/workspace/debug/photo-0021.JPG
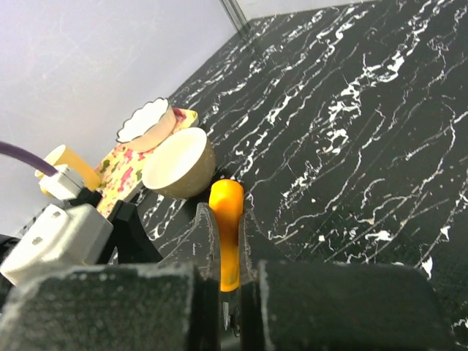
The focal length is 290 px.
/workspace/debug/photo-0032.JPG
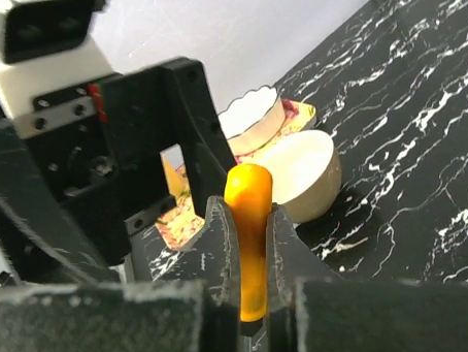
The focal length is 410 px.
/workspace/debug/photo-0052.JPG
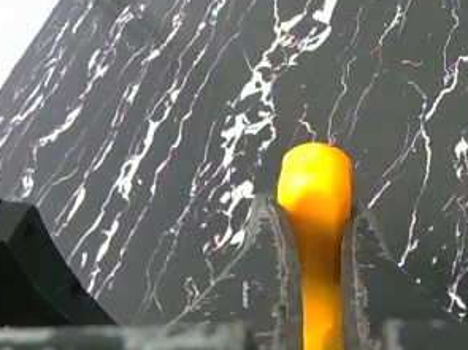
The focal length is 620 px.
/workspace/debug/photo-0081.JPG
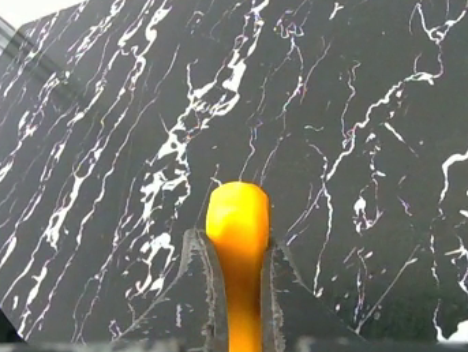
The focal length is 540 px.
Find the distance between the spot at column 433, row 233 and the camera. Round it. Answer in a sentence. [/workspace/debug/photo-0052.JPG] The range from the camera to the spot at column 433, row 233 is 25 cm.
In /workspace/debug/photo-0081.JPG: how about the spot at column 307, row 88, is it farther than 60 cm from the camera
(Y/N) N
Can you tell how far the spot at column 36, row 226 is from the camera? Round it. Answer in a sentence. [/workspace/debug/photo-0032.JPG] The spot at column 36, row 226 sits 17 cm from the camera.
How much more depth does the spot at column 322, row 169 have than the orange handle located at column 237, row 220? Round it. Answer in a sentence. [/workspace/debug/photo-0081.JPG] The offset in depth of the spot at column 322, row 169 relative to the orange handle located at column 237, row 220 is 16 cm.
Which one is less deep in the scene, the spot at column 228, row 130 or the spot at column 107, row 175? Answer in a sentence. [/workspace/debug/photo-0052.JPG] In the depth comparison of the spot at column 228, row 130 and the spot at column 107, row 175, the closer one is the spot at column 228, row 130.
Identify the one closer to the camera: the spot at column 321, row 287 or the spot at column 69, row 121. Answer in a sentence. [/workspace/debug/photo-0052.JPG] Of the spot at column 321, row 287 and the spot at column 69, row 121, the one in front from the camera's view is the spot at column 321, row 287.
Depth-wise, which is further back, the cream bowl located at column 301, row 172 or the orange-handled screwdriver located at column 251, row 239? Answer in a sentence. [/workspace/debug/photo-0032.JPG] Between the cream bowl located at column 301, row 172 and the orange-handled screwdriver located at column 251, row 239, the more distant from the lens is the cream bowl.
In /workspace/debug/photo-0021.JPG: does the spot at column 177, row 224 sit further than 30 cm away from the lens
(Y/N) Y
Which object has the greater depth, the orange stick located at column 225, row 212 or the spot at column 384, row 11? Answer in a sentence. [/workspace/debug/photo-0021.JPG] Between the orange stick located at column 225, row 212 and the spot at column 384, row 11, the object deeper in the scene is the spot at column 384, row 11.
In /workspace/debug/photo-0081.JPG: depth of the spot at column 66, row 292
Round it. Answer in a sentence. In camera coordinates, the spot at column 66, row 292 has a depth of 37 cm.
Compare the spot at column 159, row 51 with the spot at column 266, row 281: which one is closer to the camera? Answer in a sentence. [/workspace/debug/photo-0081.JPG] Checking the spot at column 159, row 51 against the spot at column 266, row 281, the one with less depth is the spot at column 266, row 281.
